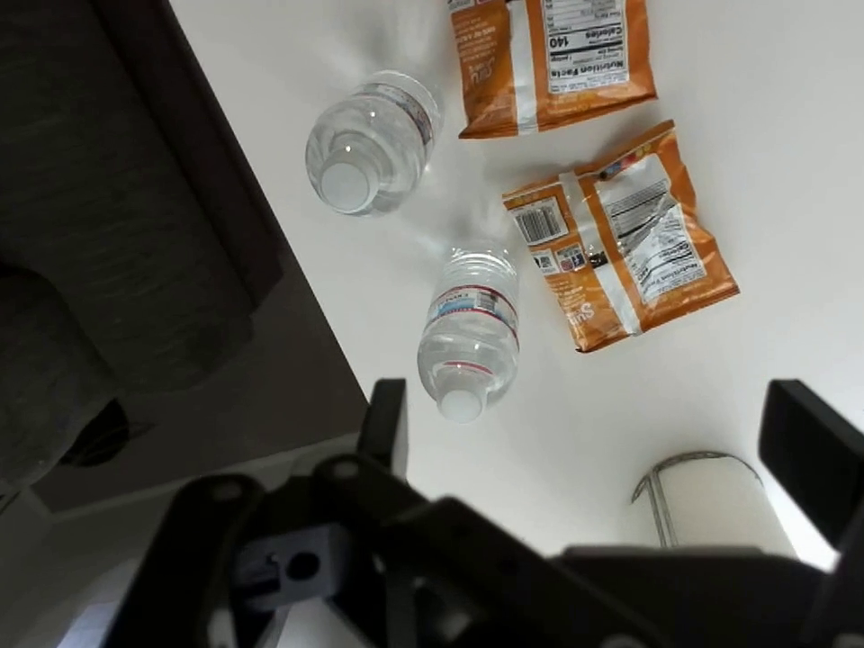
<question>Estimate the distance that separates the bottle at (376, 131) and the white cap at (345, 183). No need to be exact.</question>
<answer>Best guess: 3 centimetres.</answer>
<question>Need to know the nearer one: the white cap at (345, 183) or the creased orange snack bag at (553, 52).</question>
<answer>That would be the white cap.</answer>
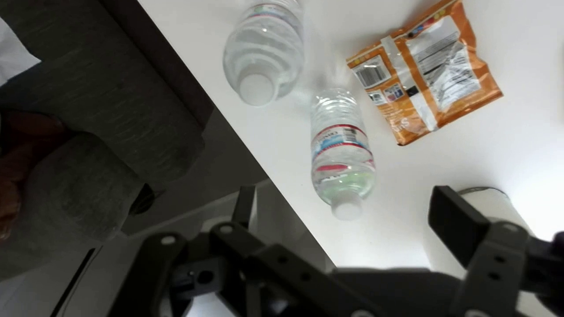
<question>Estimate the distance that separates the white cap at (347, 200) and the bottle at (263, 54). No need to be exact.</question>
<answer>Best guess: 14 centimetres.</answer>
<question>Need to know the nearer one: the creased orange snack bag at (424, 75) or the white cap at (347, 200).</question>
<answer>That would be the white cap.</answer>
